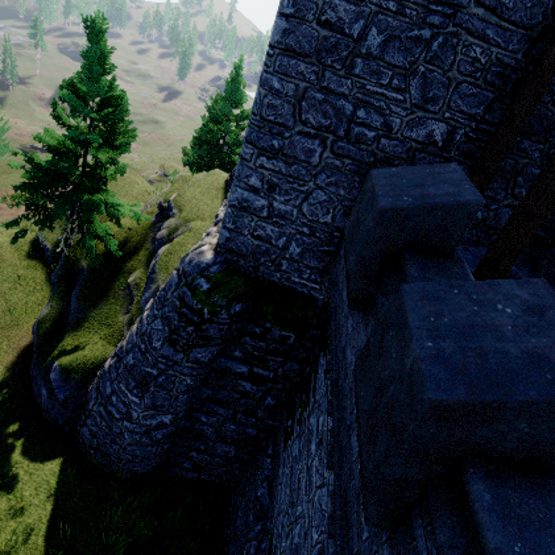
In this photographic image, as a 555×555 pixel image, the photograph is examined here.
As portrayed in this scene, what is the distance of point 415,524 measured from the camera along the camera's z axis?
3.87 m

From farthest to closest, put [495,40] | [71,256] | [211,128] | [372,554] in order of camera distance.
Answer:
[211,128]
[71,256]
[495,40]
[372,554]

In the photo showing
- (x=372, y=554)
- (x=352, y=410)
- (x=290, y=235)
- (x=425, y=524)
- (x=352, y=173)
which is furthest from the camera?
(x=290, y=235)

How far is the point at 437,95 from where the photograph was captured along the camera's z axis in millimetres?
7787

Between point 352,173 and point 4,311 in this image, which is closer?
point 352,173

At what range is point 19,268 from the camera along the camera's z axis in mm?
20386

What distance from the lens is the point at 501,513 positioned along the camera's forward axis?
10.3 ft

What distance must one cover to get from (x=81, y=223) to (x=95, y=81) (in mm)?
5201

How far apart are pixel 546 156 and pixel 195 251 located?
27.1 ft

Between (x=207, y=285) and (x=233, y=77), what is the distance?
24212 mm

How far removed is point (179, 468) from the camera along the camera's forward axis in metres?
14.5

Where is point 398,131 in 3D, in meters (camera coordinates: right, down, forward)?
(2.48, -3.01, 8.30)

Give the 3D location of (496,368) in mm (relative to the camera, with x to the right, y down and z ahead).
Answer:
(1623, 654, 3233)

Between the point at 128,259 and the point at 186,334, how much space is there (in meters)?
7.67

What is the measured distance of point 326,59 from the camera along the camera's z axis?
775 cm

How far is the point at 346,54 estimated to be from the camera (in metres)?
7.64

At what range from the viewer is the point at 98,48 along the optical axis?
1271cm

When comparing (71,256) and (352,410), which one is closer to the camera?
(352,410)

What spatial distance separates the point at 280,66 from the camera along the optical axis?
7.97 m

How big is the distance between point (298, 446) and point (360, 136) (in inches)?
285

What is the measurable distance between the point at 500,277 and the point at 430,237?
6.66ft

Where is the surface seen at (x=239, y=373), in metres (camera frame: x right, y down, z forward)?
(-1.07, 2.63, 12.31)

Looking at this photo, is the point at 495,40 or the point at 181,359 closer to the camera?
the point at 495,40
